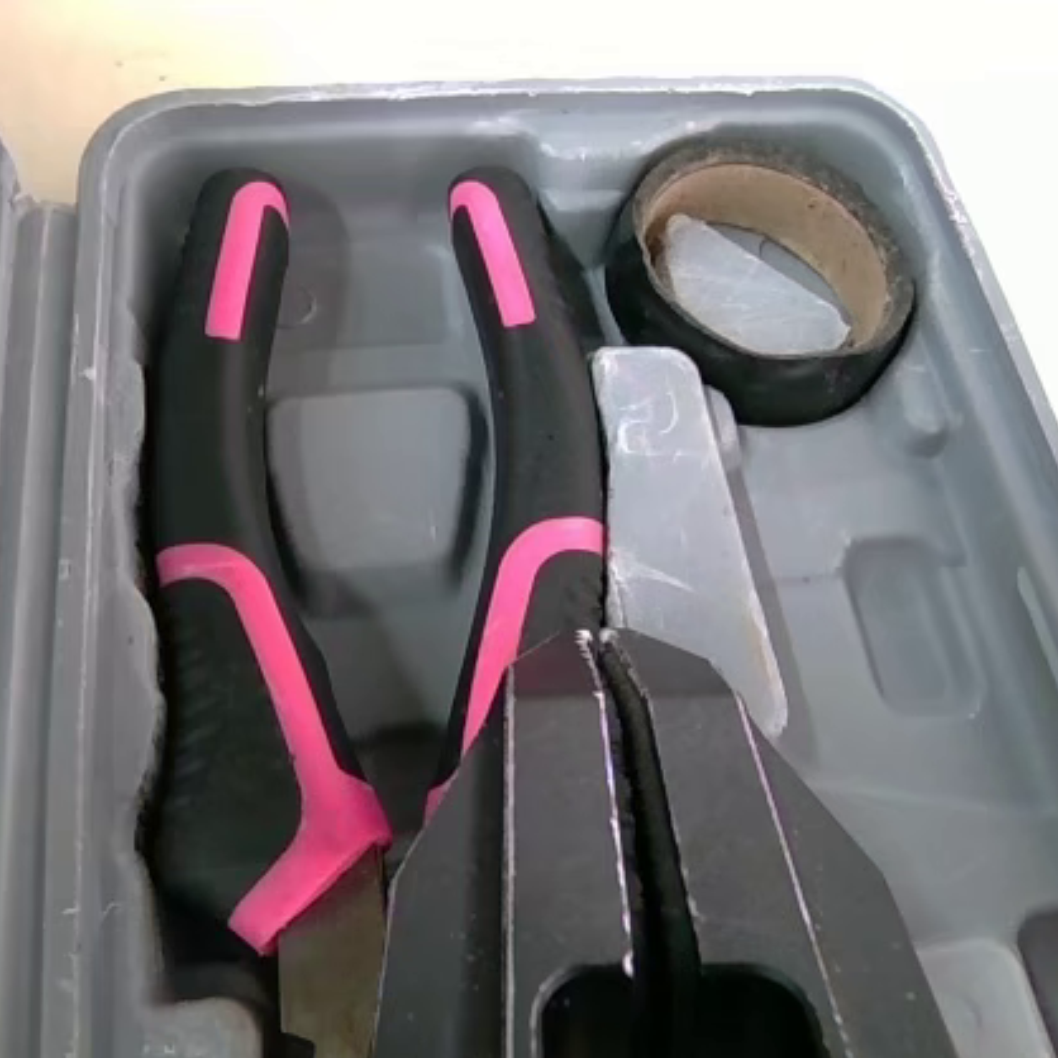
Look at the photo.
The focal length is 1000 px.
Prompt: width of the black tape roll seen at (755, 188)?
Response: 3.9 cm

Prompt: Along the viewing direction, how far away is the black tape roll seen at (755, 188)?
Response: 13.1 cm

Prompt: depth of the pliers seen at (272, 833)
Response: 8.6 cm

